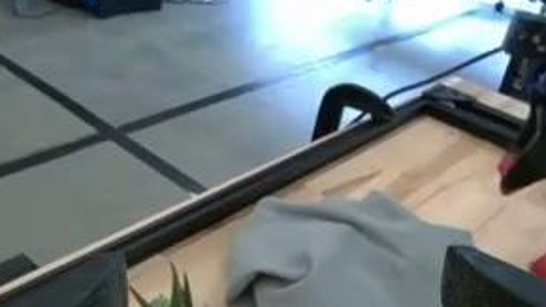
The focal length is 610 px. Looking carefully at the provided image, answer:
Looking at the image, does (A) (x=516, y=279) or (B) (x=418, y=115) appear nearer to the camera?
(A) (x=516, y=279)

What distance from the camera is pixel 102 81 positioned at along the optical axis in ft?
9.33

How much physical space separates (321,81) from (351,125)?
96.65 inches

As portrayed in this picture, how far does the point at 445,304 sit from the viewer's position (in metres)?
0.11

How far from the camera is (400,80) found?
3.43 m

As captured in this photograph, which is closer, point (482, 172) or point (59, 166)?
point (482, 172)

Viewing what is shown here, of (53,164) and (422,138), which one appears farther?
(53,164)

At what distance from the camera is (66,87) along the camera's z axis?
8.936ft

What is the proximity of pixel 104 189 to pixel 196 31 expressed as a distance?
5.789 ft

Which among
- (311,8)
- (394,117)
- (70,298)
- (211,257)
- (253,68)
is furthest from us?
(311,8)

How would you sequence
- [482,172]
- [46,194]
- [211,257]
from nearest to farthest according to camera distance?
[211,257] < [482,172] < [46,194]

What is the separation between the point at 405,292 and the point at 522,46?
20.8 centimetres

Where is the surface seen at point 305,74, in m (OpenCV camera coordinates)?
(0.167, -0.419, 3.287)

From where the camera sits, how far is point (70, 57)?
3026 millimetres

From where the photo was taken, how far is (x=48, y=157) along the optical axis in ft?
7.22

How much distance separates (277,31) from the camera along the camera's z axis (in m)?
3.84

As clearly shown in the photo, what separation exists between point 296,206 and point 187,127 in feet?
6.78

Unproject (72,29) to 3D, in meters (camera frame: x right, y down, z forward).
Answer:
(-1.129, -0.697, 3.364)

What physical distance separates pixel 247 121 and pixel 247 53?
0.83 metres

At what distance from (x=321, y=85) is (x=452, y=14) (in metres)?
2.07

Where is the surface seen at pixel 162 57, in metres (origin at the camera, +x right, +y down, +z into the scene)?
(-0.587, -0.506, 3.204)

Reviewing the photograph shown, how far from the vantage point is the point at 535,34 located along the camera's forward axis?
47.0cm

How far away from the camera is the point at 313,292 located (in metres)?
0.45
